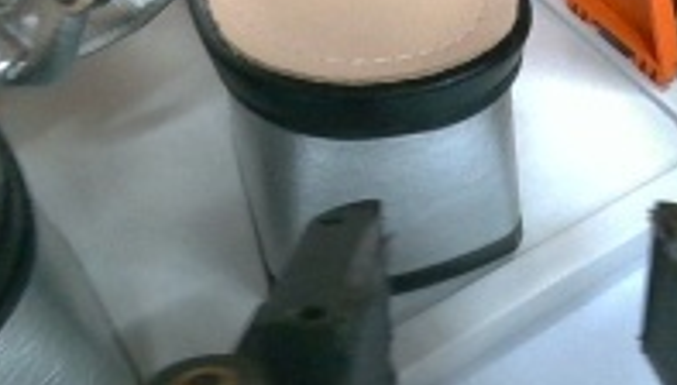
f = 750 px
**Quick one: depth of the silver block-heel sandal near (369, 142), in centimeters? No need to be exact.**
I'd say 11 centimeters.

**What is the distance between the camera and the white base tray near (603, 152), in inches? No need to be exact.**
About 7 inches from the camera.

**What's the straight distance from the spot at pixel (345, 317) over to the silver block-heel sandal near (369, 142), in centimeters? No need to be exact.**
Around 4 centimeters, point to point.

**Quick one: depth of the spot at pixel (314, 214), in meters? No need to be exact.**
Around 0.12 meters.

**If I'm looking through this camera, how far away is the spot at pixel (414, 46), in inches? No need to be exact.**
The spot at pixel (414, 46) sits about 4 inches away.

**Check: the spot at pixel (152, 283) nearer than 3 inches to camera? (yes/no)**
no

